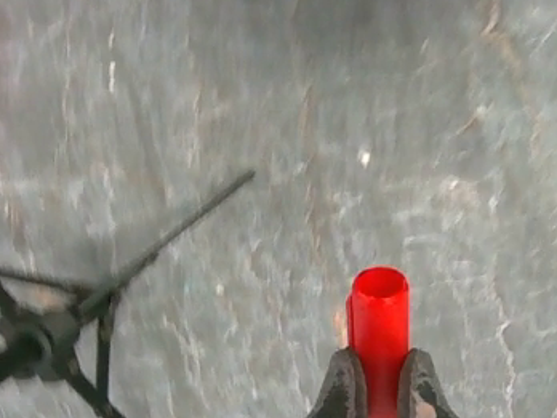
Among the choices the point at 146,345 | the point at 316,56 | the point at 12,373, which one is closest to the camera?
the point at 12,373

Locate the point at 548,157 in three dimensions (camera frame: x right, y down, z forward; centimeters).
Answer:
(12.5, -2.4, 30.9)

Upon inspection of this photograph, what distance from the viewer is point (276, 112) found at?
34.5 centimetres

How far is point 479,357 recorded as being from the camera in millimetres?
341

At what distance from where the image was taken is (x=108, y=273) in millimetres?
395

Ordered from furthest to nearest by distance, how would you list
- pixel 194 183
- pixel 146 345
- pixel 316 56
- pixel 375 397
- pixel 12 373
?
pixel 146 345 → pixel 194 183 → pixel 316 56 → pixel 12 373 → pixel 375 397

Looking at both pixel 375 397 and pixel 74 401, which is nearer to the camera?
pixel 375 397

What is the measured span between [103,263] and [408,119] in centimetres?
18.4

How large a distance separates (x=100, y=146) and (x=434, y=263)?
0.18 meters

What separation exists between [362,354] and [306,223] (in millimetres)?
222

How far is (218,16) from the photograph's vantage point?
343mm

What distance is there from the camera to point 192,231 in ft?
1.22

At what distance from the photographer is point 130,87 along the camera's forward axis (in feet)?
1.20

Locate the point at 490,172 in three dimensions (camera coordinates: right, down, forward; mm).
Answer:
(100, -18, 319)

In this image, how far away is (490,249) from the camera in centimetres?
32.7

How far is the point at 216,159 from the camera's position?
36.0 centimetres

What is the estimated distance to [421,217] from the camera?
0.33 meters

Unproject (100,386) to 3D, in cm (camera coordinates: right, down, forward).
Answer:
(-9.2, 9.4, 37.6)

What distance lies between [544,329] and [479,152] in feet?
0.31

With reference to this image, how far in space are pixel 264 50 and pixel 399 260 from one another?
0.12m

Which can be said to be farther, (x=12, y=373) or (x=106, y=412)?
(x=106, y=412)

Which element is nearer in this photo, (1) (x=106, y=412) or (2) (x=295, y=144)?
(2) (x=295, y=144)

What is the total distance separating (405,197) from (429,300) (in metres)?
0.05
